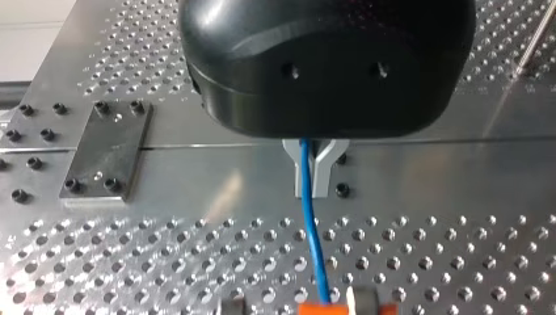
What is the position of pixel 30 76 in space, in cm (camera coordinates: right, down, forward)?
(-91.2, -33.7, 144.6)

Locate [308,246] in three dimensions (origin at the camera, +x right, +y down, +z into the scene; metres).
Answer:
(0.018, 0.051, 0.266)

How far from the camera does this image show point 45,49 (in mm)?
1535

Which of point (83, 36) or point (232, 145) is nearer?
point (232, 145)

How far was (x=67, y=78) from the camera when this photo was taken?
0.380 m

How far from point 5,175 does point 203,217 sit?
16.9 centimetres

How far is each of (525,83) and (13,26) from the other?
6.230 feet

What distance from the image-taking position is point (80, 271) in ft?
0.871

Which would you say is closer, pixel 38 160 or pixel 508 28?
pixel 38 160

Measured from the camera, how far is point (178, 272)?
0.262 meters

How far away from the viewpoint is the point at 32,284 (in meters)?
0.262

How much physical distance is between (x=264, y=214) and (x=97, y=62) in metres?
0.243

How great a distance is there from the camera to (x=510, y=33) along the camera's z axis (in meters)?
0.386

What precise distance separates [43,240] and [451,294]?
0.275 metres

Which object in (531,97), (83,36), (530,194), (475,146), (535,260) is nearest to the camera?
(535,260)

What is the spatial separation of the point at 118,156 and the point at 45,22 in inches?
64.35

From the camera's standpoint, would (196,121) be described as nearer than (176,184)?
No

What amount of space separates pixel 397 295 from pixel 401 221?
5.4cm

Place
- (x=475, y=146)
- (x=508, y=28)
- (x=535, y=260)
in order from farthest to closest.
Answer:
(x=508, y=28)
(x=475, y=146)
(x=535, y=260)

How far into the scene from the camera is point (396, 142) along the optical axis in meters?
0.315

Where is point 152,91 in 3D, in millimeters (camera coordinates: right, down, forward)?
(-119, -72, 366)

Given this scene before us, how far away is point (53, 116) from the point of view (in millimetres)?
352

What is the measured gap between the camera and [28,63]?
149.5cm
